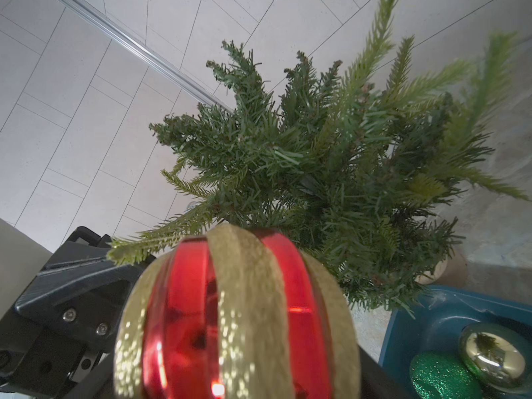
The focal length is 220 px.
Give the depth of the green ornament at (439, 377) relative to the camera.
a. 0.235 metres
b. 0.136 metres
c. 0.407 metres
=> a.
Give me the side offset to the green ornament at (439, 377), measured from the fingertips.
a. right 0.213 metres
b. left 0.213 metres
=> a.
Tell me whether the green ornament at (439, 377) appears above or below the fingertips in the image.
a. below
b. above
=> a.
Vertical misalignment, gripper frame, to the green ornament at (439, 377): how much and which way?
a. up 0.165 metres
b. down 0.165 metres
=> b.
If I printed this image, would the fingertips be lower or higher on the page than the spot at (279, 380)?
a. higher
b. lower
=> a.
